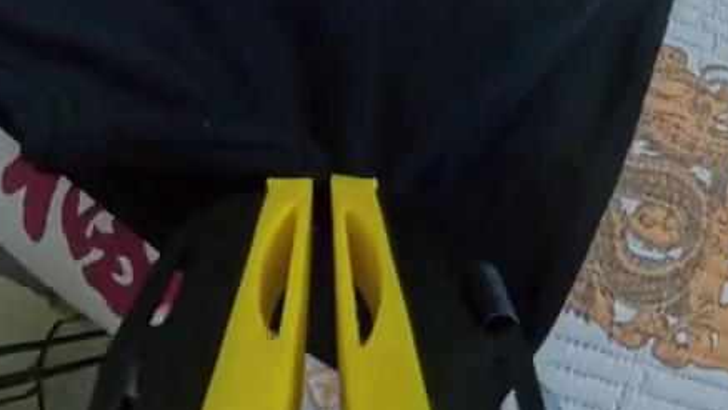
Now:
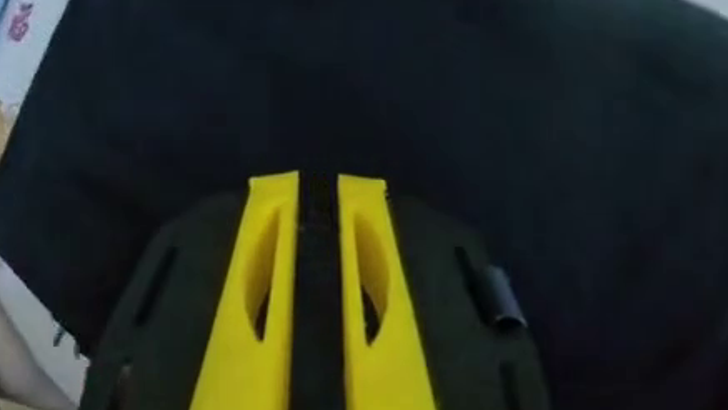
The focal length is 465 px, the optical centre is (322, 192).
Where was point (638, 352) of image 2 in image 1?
[529, 23]
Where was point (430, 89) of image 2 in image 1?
out of view
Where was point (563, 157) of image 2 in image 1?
out of view
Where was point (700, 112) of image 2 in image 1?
out of view
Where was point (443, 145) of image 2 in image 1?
out of view
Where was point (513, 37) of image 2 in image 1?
out of view
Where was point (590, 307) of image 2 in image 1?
out of view
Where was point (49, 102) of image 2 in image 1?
out of view
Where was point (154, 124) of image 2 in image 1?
out of view
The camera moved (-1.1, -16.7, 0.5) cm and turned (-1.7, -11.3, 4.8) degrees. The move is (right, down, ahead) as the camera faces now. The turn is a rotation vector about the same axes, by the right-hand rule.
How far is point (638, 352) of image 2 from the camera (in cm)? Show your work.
In image 1: (529, 23)
Lens distortion: too large to triangulate
Depth ≈ 17.1 cm
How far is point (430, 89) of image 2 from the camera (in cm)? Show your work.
In image 1: out of view, so can't triangulate
Depth ≈ 23.2 cm
